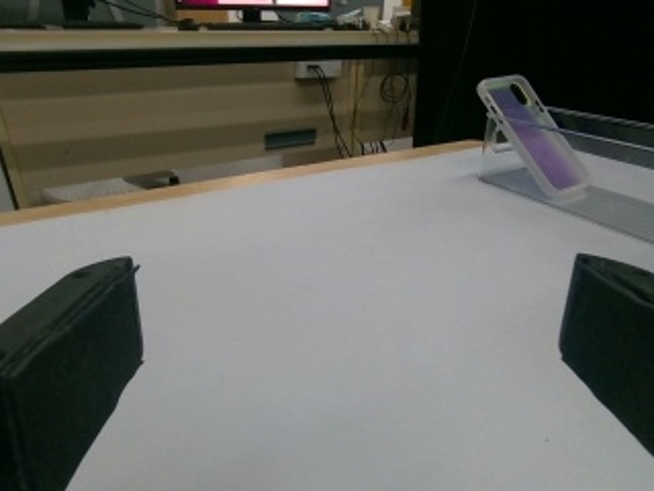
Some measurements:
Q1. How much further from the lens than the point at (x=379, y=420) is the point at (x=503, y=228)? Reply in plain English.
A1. About 19.3 cm further away.

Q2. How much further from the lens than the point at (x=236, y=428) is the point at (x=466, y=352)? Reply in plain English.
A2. About 5.3 cm further away.

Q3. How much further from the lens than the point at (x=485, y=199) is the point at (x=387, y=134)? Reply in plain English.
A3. About 140.5 cm further away.

